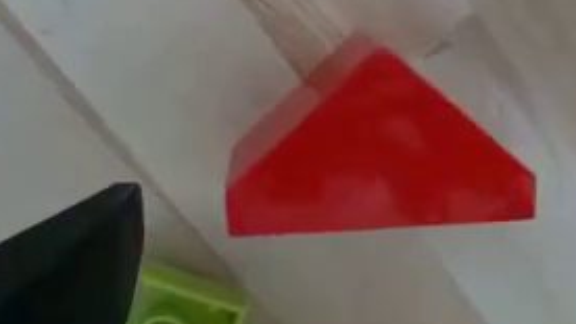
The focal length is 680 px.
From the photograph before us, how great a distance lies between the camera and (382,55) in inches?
5.16

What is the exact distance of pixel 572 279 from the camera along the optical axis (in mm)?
182

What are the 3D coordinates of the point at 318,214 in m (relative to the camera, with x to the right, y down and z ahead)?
(0.006, 0.010, 0.137)

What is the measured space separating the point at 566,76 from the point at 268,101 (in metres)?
0.074

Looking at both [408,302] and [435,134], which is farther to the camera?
[408,302]

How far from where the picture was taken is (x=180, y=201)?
17.1cm

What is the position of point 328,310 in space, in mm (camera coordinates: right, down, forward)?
(11, 38, 181)

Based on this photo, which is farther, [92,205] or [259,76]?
[259,76]

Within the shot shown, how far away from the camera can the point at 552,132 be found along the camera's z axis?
169mm

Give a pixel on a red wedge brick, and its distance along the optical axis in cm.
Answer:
[376, 147], 13.3 cm

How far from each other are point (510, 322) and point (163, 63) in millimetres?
114

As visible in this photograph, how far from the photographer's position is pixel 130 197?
104mm

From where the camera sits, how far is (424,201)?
0.137m

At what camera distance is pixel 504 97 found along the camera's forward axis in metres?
0.166

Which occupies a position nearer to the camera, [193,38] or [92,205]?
[92,205]

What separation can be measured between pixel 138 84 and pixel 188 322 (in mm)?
58

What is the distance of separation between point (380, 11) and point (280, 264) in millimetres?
69

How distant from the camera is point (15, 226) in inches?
6.74
